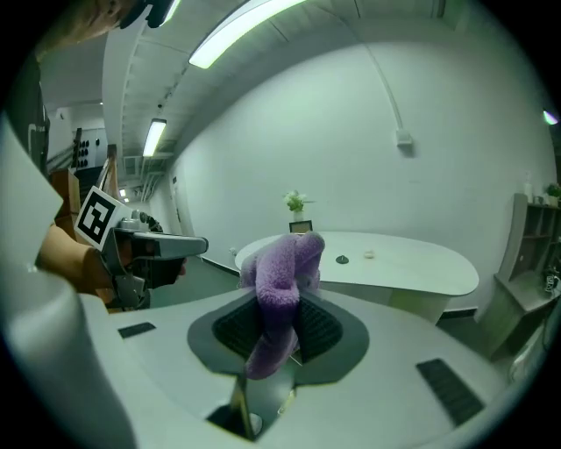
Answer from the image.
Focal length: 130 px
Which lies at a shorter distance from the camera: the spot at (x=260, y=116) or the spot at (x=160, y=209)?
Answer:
The spot at (x=260, y=116).
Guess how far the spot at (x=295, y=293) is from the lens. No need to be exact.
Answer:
Roughly 8 cm.
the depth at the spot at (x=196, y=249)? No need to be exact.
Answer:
Roughly 17 cm.
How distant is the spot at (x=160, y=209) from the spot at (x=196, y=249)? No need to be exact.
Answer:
Roughly 536 cm.
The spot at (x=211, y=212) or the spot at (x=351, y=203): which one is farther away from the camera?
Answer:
The spot at (x=211, y=212).
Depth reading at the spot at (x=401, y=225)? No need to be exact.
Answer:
Roughly 67 cm.
